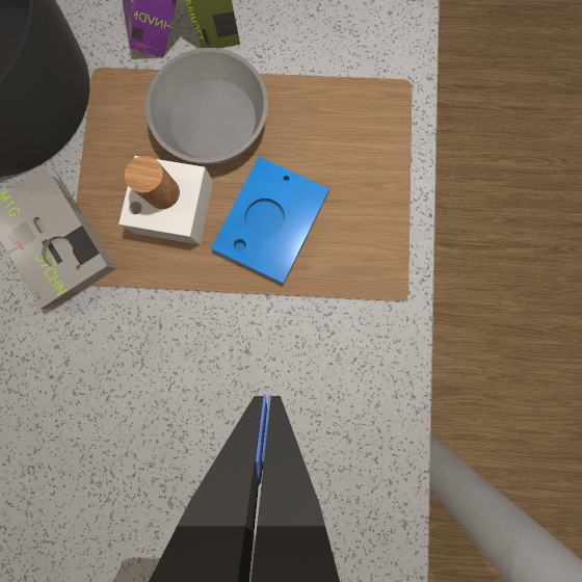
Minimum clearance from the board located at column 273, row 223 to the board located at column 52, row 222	11.4 centimeters
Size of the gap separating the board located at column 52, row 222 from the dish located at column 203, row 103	12.2 centimeters
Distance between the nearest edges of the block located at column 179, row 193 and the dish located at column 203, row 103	0.4 centimeters
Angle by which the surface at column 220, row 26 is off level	90°
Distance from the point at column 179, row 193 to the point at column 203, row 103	12.8 centimeters
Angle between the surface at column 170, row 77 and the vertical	23°
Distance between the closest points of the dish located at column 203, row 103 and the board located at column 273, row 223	1.4 centimeters
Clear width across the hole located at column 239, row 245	1.4 centimeters
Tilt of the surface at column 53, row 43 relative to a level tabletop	85°
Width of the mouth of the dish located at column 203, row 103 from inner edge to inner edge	12.5 centimeters
